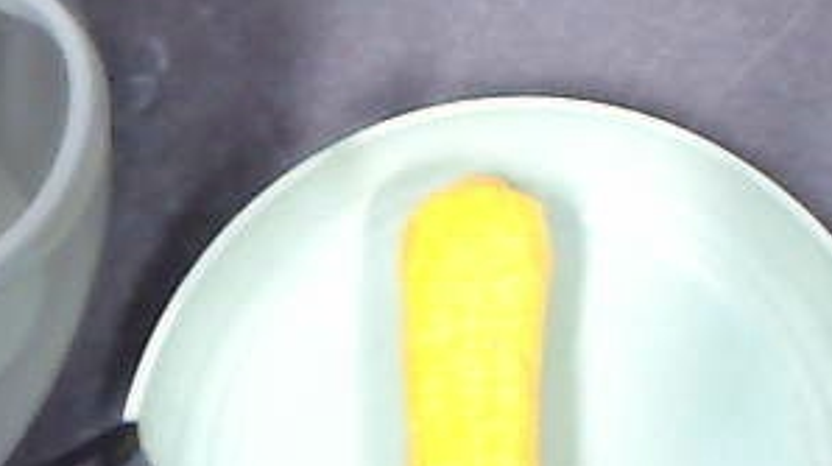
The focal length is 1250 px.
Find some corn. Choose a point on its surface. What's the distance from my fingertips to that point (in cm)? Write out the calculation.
Where the fingertips would meet: at (495, 453), depth: about 13.4 cm
Corn: at (478, 235), depth: about 31.2 cm
Forward = object depth - fingertip depth = 31.2 - 13.4 = 17.8 cm
Right of the fingertips: about -0.4 cm
Down from the fingertips: about -2.0 cm
Distance = sqrt(forward^2 + right^2 + down^2) = sqrt(17.8^2 + (-0.4)^2 + (-2.0)^2) = 17.9 cm
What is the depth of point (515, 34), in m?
0.38
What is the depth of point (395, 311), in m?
0.34
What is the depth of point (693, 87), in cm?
36.7
